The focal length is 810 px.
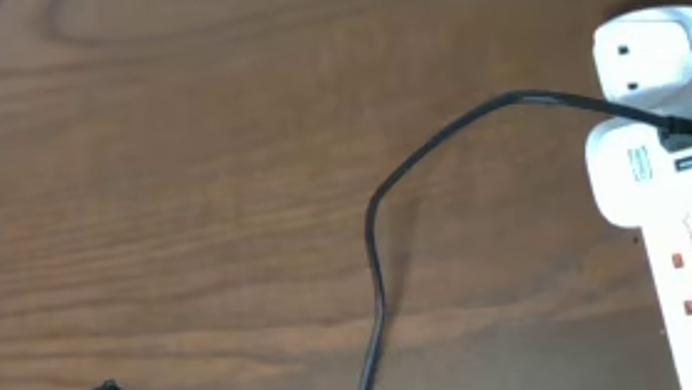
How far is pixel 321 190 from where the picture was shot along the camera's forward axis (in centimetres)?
47.7

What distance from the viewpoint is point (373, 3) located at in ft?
1.563

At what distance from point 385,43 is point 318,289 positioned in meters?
0.145

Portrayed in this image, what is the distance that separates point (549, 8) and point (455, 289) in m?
0.163

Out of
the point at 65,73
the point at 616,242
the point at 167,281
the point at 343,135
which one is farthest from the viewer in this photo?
the point at 65,73

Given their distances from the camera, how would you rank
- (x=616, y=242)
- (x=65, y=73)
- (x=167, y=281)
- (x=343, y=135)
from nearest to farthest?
(x=616, y=242), (x=343, y=135), (x=167, y=281), (x=65, y=73)

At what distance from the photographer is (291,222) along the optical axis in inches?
18.97

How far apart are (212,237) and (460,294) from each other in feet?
0.512

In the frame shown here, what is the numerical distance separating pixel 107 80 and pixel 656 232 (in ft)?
1.173

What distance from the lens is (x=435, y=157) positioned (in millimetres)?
449

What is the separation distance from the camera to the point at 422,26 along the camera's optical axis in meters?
0.461

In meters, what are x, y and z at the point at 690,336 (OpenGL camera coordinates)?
(0.161, -0.067, -0.359)

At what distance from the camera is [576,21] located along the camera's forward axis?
0.423 meters

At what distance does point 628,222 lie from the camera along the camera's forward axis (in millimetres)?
356

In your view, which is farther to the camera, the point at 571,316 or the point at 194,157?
the point at 194,157

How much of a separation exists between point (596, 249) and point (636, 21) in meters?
0.120

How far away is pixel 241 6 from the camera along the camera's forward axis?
51.4 centimetres

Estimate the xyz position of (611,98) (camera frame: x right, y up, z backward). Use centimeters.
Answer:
(13.1, 4.8, -38.2)

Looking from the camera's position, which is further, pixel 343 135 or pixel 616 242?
pixel 343 135

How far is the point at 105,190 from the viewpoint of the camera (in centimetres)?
53.9

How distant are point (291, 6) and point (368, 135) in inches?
3.84

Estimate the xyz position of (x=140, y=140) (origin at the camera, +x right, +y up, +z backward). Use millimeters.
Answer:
(-123, 35, -533)
